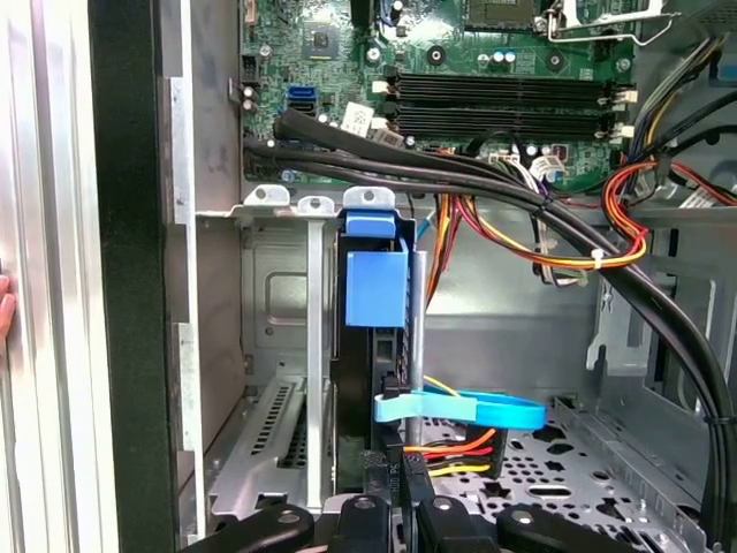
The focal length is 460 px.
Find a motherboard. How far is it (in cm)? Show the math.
Pixel: (408, 74)
Edge pixels: (241, 42), (626, 107)
Size in pixels = √((626 - 241)² + (107 - 42)²) = 390 px
Physical size ≈ 23.9 cm
Distance = focal length × physical size / size in pixels = 460 × 23.9 / 390 = 28.2 cm
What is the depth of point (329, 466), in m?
0.173
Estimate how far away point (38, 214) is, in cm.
30.4
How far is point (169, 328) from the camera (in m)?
0.144
